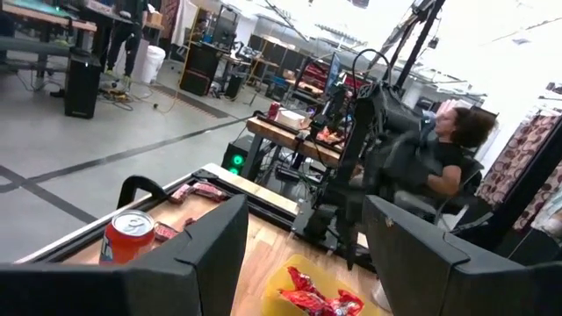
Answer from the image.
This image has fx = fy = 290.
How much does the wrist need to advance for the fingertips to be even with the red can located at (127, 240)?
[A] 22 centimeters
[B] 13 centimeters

[A] 22 centimeters

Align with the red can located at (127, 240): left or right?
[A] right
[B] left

[B] left

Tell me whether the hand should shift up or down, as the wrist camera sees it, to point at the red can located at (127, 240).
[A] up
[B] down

[B] down

